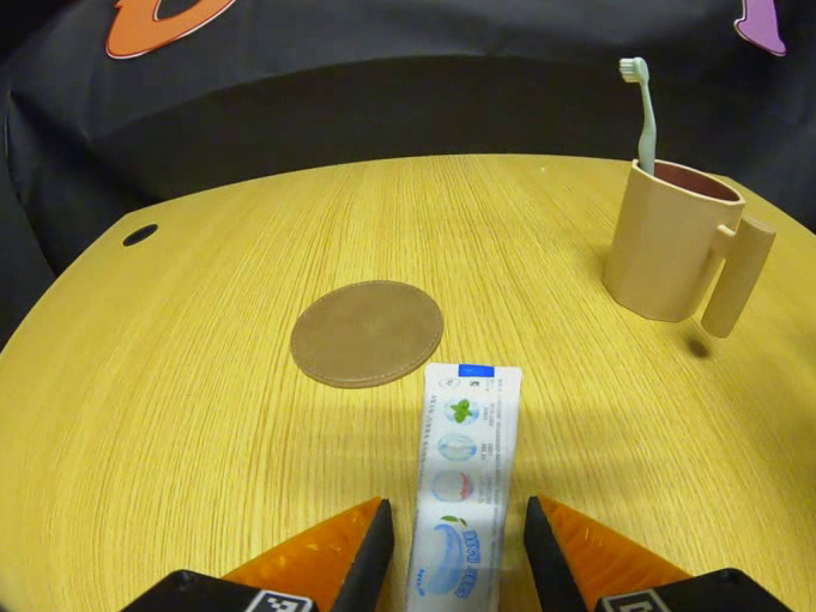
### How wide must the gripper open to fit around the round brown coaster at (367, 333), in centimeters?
I'd estimate 9.6 cm.

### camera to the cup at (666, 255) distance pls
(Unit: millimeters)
192 mm from the camera.

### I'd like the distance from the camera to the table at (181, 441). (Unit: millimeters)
Roughly 165 mm.

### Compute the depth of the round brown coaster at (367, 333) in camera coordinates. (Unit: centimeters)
22.4 cm from the camera.

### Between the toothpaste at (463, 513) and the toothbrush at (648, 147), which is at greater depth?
It would be the toothbrush.

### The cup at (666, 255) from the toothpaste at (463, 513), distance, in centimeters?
About 18.6 cm apart.

